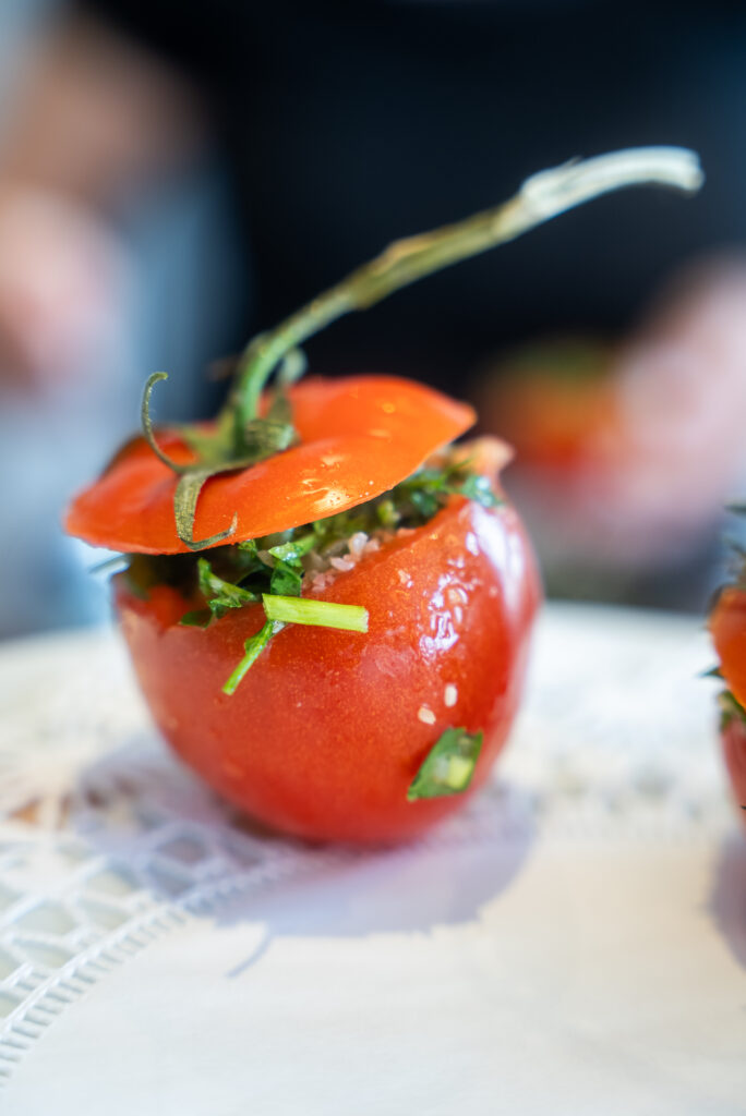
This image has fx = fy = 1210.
<question>Is the distance from the camera to the tomato stem greater than the distance to the tomato lid at pixel x=283, y=483?
1. No 2. Yes</question>
<answer>2</answer>
<question>Distance of the sliced green onion at pixel x=315, y=613 from the lens?
1. 8.7 cm 2. 2.7 cm 3. 15.7 cm 4. 4.9 cm</question>
<answer>3</answer>
<question>Relative to the camera, is point x=12, y=762 farther off than point x=116, y=926?
1. No 2. Yes</question>
<answer>2</answer>
